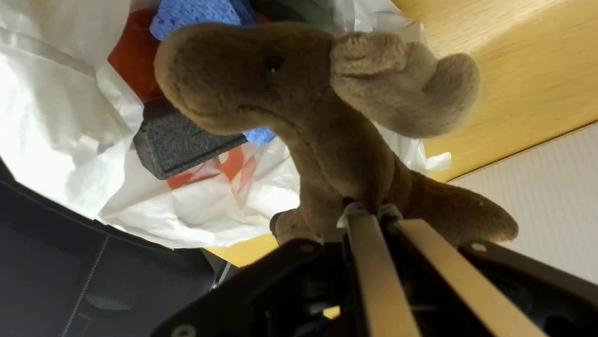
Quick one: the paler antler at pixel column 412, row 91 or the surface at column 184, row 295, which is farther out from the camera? The surface at column 184, row 295.
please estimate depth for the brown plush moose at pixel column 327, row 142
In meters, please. 0.142 meters.
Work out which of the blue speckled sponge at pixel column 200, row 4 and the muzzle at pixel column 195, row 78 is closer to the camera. The muzzle.
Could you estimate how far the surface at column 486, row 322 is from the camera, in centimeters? 7.9 centimeters.
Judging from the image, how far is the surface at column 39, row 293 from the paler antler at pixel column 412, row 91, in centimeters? 80.1 centimeters.
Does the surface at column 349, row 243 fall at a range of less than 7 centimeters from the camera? No.
